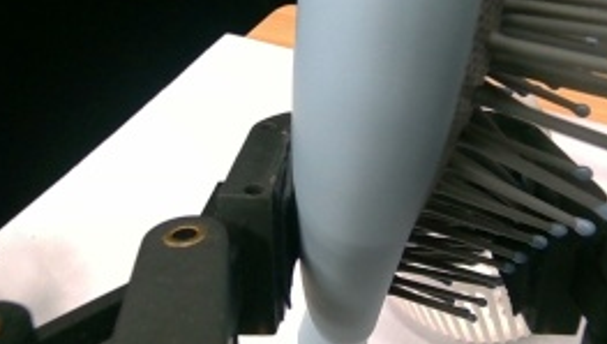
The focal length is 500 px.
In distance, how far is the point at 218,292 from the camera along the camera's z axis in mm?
63

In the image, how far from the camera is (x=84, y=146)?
4.062 ft

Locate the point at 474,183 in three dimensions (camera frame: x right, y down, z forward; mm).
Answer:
(27, 2, 77)

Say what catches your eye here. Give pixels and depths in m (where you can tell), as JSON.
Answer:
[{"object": "hairbrush", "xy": [381, 72], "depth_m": 0.052}, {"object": "basket", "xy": [455, 324]}]

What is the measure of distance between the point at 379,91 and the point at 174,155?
50.0cm

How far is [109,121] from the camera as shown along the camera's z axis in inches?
49.88

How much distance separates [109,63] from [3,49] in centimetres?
22.3

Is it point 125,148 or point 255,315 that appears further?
point 125,148

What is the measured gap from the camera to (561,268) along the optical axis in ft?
0.25

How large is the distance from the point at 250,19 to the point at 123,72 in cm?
42.3

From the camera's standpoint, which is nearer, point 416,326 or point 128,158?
point 416,326

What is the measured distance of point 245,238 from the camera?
0.08 m

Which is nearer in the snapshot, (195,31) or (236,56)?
(236,56)

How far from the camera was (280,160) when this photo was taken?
8.8 centimetres

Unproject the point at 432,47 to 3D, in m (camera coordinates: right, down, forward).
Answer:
(0.013, -0.013, 0.050)

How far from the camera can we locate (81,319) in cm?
7.0

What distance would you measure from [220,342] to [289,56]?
541 millimetres

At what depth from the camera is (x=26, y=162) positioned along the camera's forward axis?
3.785 ft
